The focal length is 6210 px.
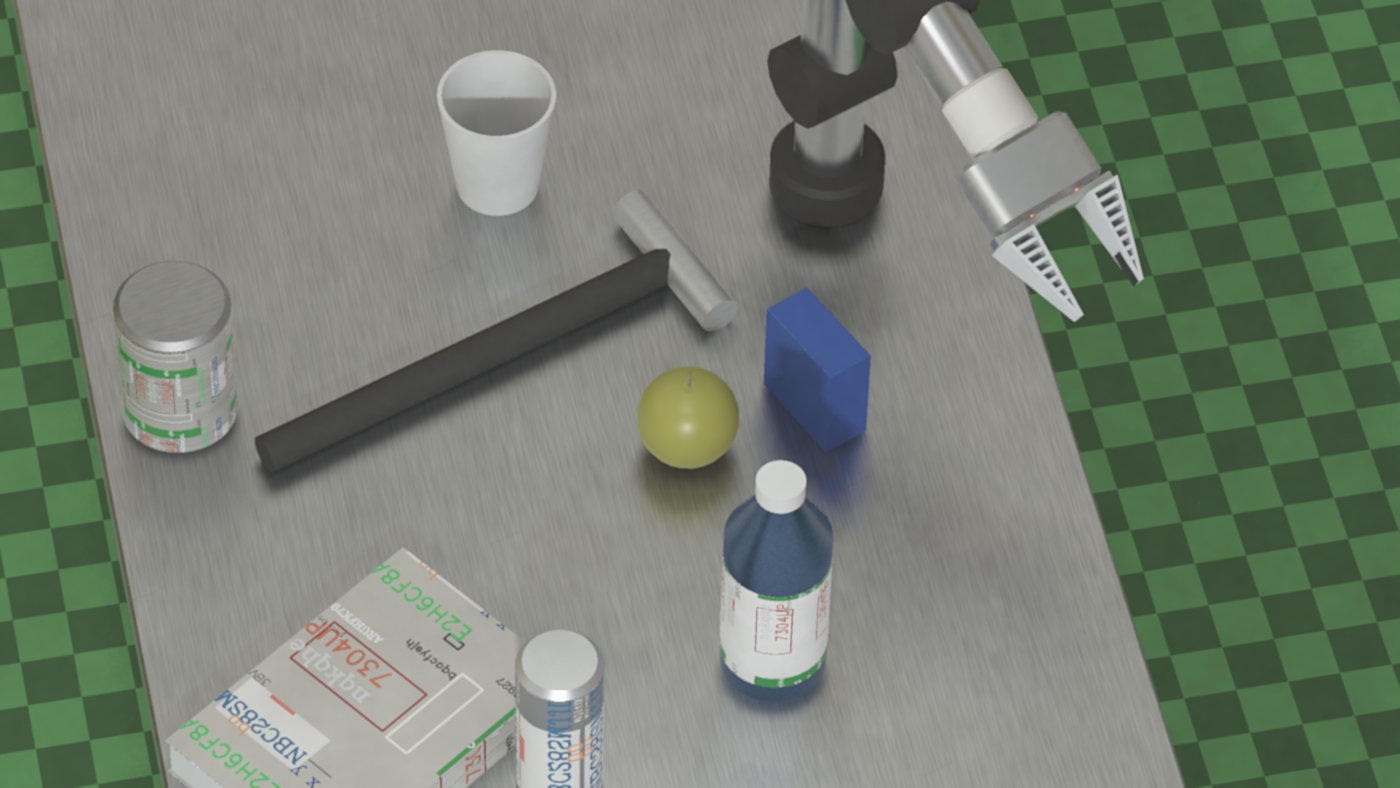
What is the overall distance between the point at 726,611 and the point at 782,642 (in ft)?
0.130

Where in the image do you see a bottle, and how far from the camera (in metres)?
(776,588), 3.747 metres

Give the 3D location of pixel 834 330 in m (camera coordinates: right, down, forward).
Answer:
(0.085, -0.040, 3.924)

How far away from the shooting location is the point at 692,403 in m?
3.909

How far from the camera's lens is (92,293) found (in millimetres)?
4032

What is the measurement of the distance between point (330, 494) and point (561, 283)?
8.95 inches

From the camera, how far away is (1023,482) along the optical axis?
3949 mm

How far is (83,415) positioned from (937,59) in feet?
4.272

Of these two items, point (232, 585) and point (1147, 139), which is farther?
point (1147, 139)

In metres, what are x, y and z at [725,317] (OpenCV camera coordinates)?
(0.016, -0.049, 4.017)

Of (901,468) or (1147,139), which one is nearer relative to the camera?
(901,468)

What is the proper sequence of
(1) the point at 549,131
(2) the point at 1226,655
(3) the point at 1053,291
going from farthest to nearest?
(2) the point at 1226,655 > (1) the point at 549,131 > (3) the point at 1053,291

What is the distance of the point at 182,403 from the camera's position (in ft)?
12.820

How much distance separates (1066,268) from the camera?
503.7 cm

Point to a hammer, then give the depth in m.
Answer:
(518, 334), 3.987 m

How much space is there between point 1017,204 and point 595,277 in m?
0.345

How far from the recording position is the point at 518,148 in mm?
4017

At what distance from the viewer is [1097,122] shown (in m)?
5.137

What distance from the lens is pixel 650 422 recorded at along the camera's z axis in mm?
3917
